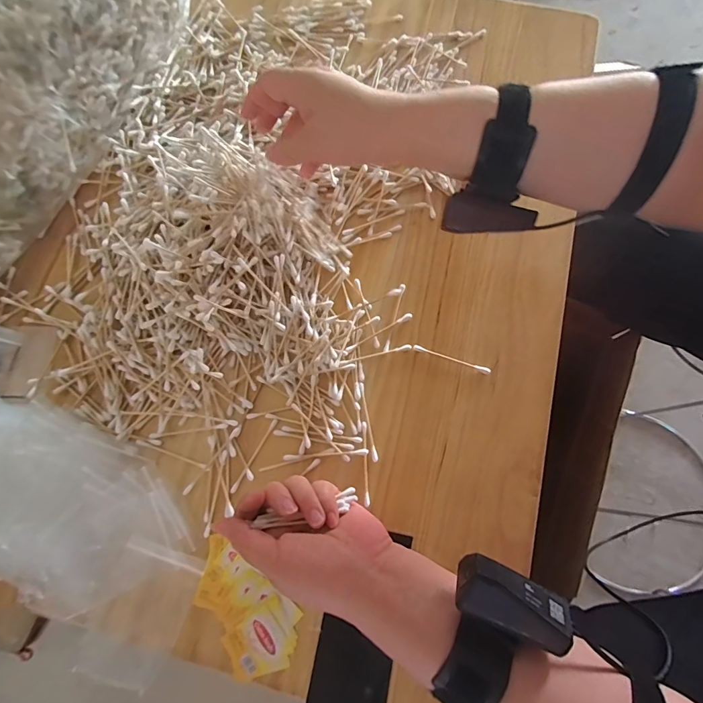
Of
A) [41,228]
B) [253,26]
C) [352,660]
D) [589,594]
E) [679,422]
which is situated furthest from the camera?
[679,422]

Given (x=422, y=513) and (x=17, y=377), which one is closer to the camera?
(x=422, y=513)

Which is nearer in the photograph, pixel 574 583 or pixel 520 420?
pixel 520 420

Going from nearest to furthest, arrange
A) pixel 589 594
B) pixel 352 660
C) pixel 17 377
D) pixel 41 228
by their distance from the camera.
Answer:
pixel 352 660
pixel 17 377
pixel 41 228
pixel 589 594

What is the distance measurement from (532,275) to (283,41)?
407 millimetres

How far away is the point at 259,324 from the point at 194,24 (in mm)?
398

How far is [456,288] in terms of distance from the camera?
1.320 feet

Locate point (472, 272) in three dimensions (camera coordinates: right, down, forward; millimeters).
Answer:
(123, -80, 407)

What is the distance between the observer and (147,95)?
44.9cm

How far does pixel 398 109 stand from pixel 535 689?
0.387m

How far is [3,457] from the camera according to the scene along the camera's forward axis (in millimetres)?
338

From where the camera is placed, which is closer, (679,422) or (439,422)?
(439,422)

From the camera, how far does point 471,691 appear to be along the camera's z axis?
23.6 centimetres

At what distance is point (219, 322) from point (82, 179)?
0.231 m

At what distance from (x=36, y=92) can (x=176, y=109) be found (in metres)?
0.127

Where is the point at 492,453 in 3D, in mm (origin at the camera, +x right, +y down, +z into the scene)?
(126, 91, 356)

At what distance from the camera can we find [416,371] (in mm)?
379

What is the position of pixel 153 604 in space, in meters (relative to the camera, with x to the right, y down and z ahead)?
(-0.160, 0.205, 0.328)

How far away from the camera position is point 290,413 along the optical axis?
0.369 m

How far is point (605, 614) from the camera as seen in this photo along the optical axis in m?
0.354

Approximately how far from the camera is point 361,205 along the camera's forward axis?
0.428 meters

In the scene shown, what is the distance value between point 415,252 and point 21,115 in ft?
1.345

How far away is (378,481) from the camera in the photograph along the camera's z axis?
0.350 metres
